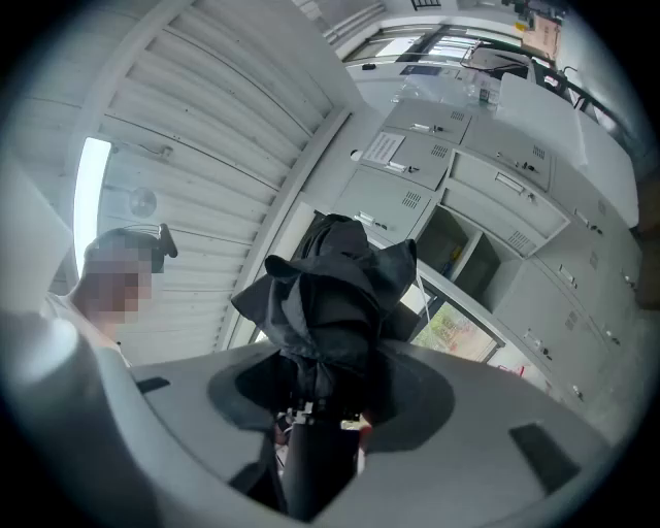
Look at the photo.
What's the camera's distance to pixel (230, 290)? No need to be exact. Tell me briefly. The range from the camera to pixel (230, 290) is 188 cm.
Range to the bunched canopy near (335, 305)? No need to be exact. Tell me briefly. The bunched canopy near (335, 305) appears at a camera distance of 9 cm.
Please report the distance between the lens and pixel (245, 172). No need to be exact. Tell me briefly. The estimated depth of pixel (245, 172) from the camera is 128 cm.
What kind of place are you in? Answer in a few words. A room with metal lockers
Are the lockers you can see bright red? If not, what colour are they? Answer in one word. Grey
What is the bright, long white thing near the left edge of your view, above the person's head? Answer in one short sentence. It is a lit ceiling light.
